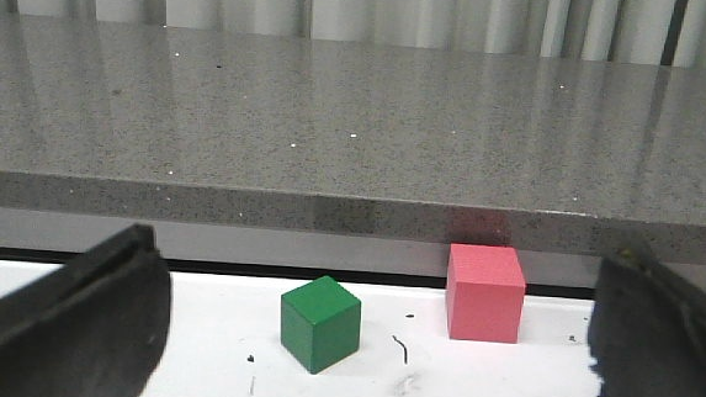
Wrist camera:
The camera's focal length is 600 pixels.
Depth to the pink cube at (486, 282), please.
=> Roughly 50.6 cm.
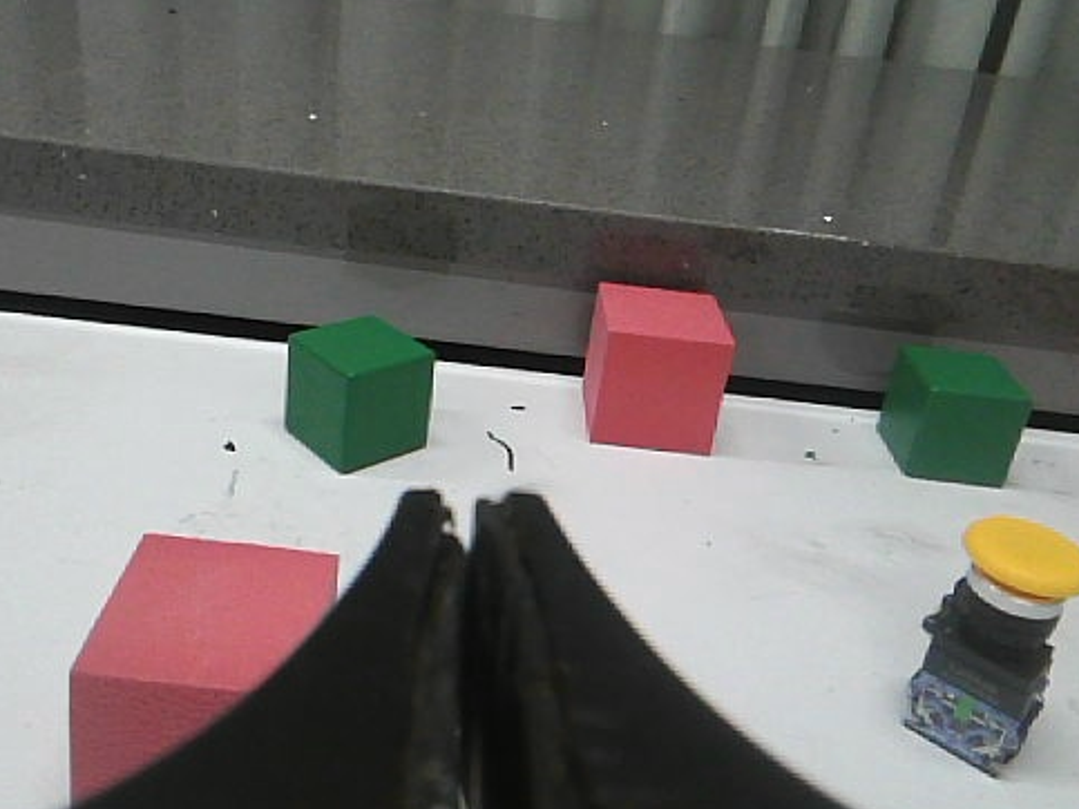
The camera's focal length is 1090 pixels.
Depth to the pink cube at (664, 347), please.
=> Roughly 50.4 cm.
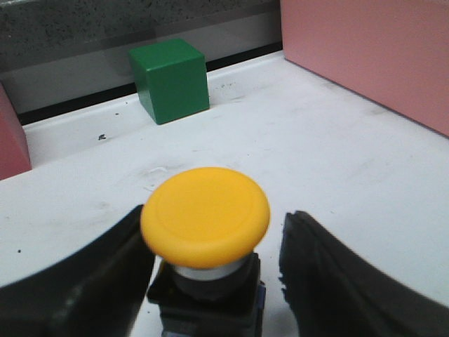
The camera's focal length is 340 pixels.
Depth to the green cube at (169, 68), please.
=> Roughly 25.9 cm.
